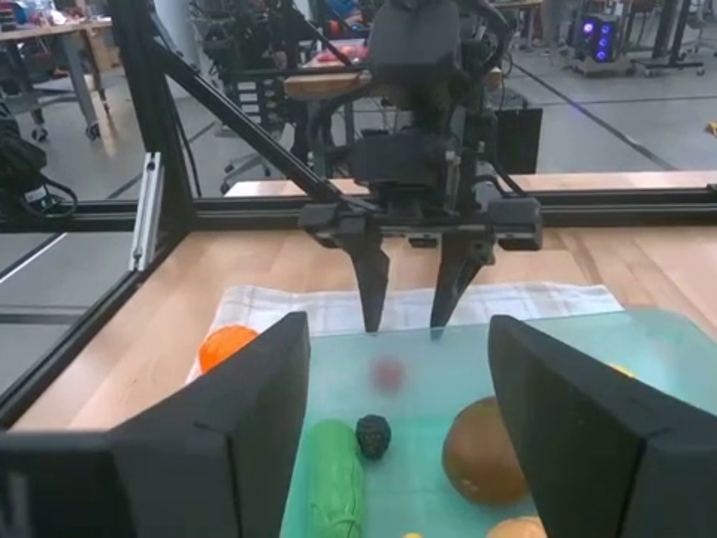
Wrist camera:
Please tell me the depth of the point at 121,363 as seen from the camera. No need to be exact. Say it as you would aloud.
forty-one centimetres

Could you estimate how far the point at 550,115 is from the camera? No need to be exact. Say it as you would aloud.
four hundred twenty-one centimetres

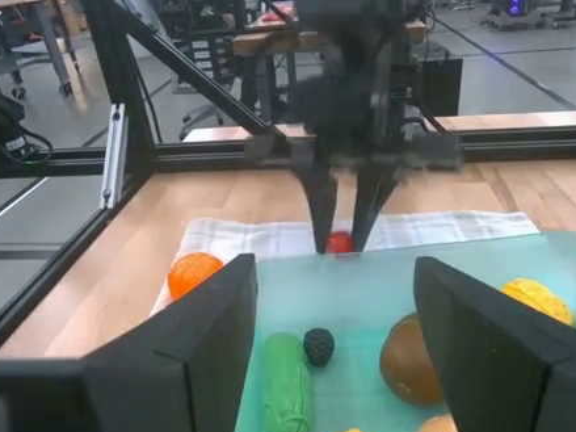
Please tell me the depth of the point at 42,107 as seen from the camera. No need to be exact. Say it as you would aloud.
three hundred ninety-one centimetres

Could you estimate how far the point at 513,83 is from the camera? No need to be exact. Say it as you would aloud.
three hundred forty-nine centimetres

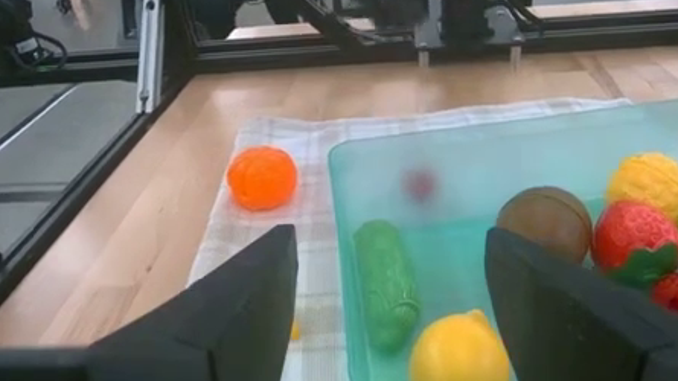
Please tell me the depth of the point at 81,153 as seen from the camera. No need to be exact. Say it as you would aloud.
two hundred thirty-two centimetres

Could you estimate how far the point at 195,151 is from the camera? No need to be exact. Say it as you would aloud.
forty-seven centimetres

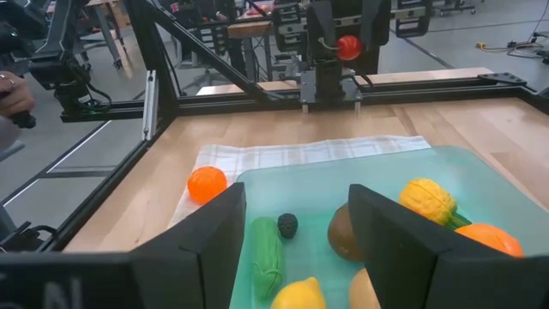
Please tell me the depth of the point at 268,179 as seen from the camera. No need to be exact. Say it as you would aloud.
thirty-two centimetres

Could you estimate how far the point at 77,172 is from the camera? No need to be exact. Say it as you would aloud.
two hundred eight centimetres

